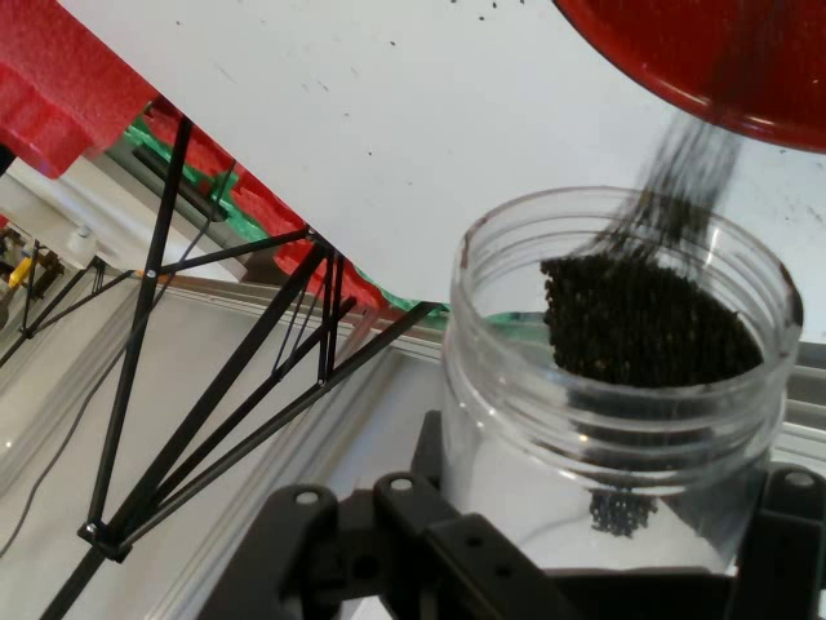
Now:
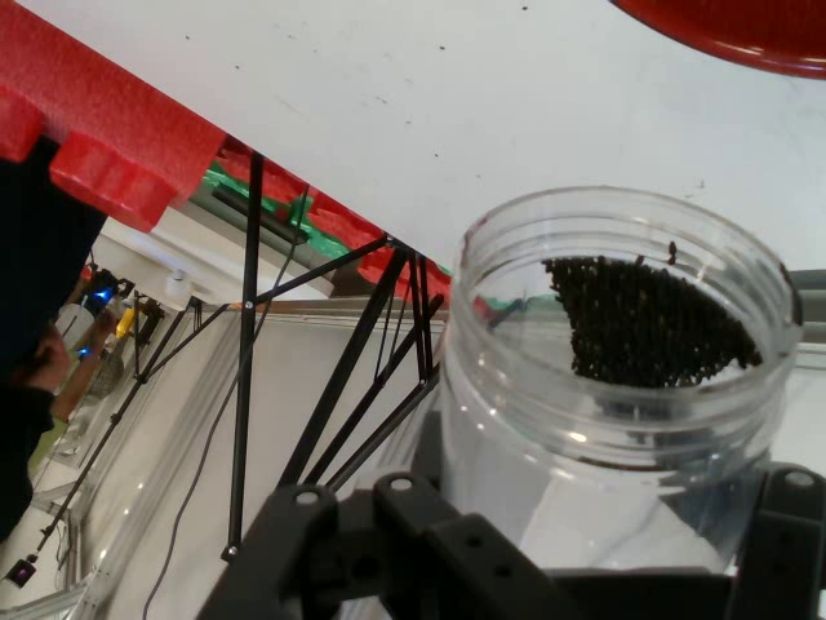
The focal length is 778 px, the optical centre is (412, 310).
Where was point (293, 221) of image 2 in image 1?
[213, 196]
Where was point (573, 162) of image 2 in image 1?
[505, 185]
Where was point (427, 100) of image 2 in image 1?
[371, 95]
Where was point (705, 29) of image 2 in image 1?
[658, 69]
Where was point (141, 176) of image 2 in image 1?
[57, 118]
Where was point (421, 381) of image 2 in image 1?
[319, 381]
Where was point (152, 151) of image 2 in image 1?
[73, 95]
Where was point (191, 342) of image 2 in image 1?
[87, 304]
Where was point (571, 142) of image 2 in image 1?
[506, 165]
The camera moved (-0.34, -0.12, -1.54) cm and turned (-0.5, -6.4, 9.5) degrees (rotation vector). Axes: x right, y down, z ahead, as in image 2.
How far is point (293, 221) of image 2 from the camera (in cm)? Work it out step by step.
In image 1: (213, 196)
Lens distortion: small
Without the rotation = (213, 196) rotated by (0.5, 6.4, -9.5) degrees = (287, 218)
Shift in x = 287 − 293 = -6 px, too small to triangulate
Estimated depth ≈ 119.6 cm
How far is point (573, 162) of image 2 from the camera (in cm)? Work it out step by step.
In image 1: (505, 185)
Lens distortion: small
Without the rotation = (505, 185) rotated by (0.5, 6.4, -9.5) degrees = (571, 154)
Shift in y = 154 − 162 = -8 px, too small to triangulate
Estimated depth ≈ 48.9 cm
